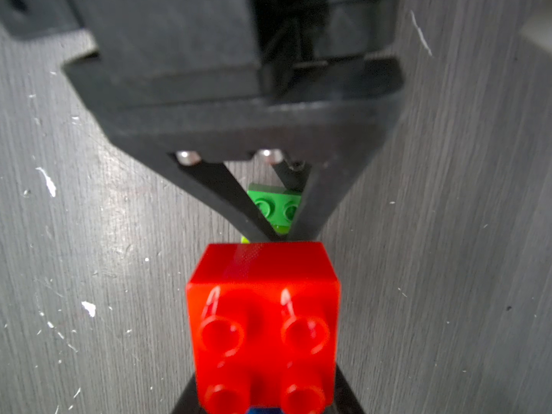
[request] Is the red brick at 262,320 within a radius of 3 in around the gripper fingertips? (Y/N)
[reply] Y
